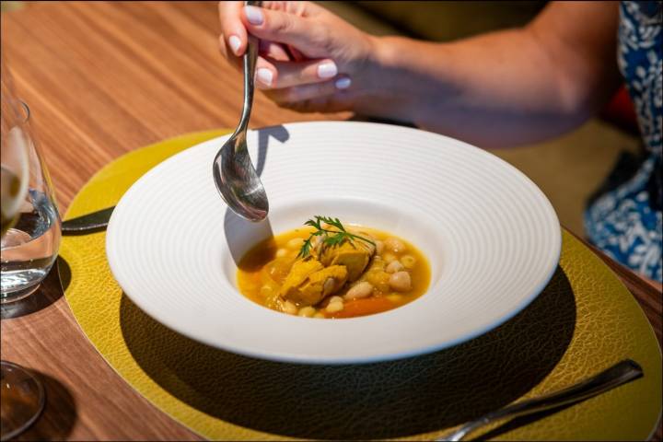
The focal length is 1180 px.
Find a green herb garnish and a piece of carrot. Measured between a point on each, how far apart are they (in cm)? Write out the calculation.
Green herb garnish: pixel (329, 234), depth: about 74.6 cm
Piece of carrot: pixel (364, 307), depth: about 71.5 cm
Difference in the image plane: about 4.9 cm
Depth difference = 74.6 - 71.5 = 3.1 cm
Straight-line distance = sqrt(difference in the image plane^2 + depth difference^2) = sqrt(4.9^2 + 3.1^2) = 5.8 cm
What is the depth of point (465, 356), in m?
0.673
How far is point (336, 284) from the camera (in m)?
0.717
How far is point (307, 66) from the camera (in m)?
0.887
